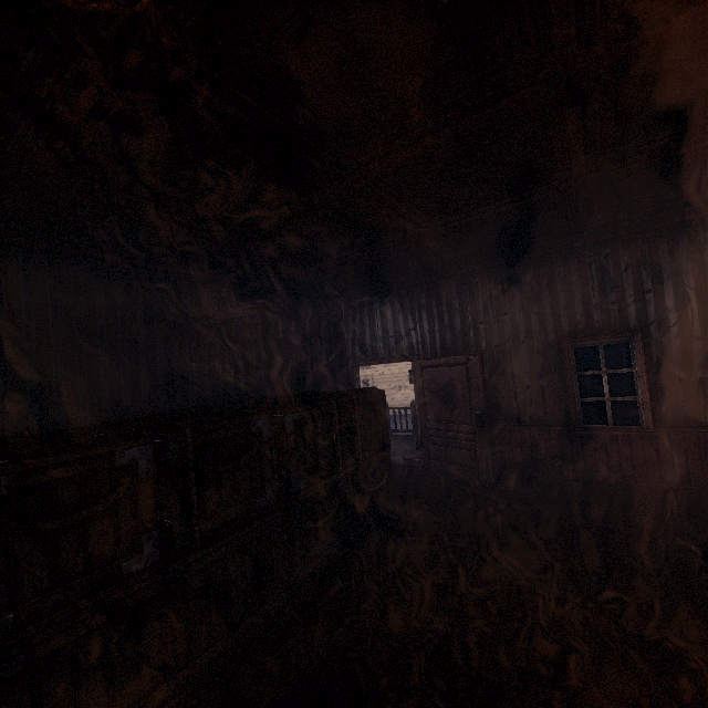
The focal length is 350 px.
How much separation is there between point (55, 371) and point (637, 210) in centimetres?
764

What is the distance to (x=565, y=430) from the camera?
19.2 ft

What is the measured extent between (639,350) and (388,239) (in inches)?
161

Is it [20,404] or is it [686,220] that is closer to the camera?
[20,404]

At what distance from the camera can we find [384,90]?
2365mm

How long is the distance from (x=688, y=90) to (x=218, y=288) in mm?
5676

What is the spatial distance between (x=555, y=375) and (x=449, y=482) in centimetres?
257

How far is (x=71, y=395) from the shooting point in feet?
13.1

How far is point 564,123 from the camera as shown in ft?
9.48

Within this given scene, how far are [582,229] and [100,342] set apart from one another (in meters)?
6.97

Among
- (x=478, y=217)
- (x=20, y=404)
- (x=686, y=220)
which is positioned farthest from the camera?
(x=686, y=220)

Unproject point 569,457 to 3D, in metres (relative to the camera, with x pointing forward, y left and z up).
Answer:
(5.84, -3.55, -1.71)

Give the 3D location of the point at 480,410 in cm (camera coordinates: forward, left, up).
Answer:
(607, -217, -98)

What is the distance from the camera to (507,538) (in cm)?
412

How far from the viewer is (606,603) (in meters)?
2.92

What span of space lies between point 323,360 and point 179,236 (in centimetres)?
399

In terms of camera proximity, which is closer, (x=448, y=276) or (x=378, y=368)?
(x=448, y=276)

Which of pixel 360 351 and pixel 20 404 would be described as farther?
pixel 360 351

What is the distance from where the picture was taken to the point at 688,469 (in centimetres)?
502

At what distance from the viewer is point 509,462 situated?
6.37 m

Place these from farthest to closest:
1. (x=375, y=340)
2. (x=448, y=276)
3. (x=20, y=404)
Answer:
(x=375, y=340), (x=448, y=276), (x=20, y=404)

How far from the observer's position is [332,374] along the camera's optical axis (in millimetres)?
8016

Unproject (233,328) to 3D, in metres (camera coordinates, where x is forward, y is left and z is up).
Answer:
(5.88, 1.99, 0.43)
